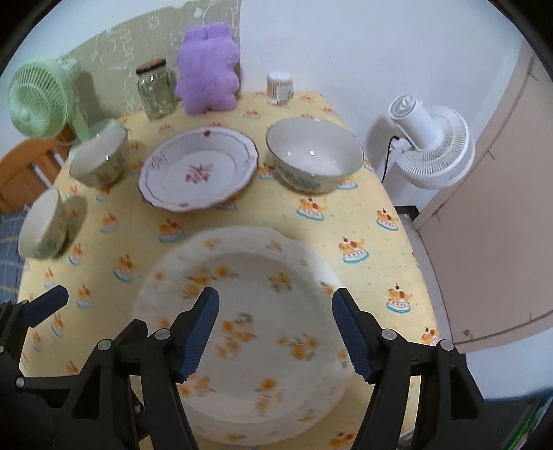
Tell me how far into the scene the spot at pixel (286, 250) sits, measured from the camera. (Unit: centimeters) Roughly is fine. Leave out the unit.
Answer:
20
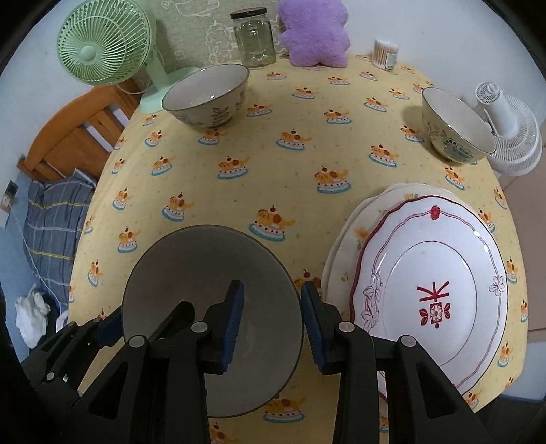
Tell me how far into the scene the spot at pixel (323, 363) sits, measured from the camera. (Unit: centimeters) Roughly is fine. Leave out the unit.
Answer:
7
